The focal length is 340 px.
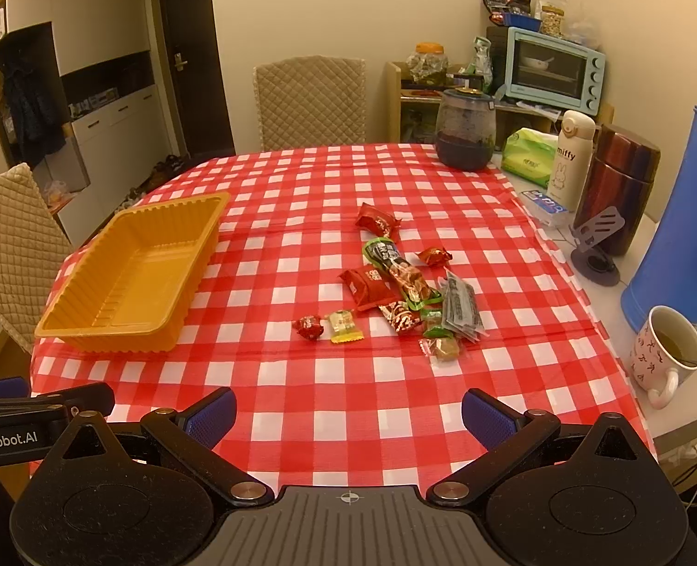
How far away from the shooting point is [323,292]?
39.9cm

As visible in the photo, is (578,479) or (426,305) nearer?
(578,479)

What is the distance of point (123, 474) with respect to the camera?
0.051 m

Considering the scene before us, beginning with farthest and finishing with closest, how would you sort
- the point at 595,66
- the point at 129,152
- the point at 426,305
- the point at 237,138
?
the point at 129,152 → the point at 237,138 → the point at 595,66 → the point at 426,305

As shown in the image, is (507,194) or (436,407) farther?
(507,194)

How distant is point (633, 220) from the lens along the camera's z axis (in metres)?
0.395

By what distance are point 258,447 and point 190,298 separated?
207 millimetres

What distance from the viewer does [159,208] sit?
1.544ft

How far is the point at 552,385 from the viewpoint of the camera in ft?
0.934

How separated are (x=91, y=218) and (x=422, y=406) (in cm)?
251.7

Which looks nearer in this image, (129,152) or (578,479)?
(578,479)

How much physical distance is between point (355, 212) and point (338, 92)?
0.907 meters

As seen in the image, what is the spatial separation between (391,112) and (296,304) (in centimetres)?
106.9

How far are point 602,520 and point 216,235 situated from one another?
51.2 centimetres

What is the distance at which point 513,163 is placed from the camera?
64.5 centimetres

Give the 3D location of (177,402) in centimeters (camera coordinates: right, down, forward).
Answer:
(-16.5, 11.3, 28.9)

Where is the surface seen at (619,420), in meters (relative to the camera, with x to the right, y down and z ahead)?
(0.073, 0.035, 0.065)

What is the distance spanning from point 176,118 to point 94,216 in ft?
4.671

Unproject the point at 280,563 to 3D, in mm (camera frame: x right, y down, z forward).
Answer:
(-10, 40, 37)

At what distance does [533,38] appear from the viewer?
895 mm

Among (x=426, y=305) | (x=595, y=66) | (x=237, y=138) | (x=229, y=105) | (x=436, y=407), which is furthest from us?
(x=237, y=138)

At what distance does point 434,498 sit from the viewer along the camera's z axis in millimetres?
54

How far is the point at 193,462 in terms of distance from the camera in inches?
2.46
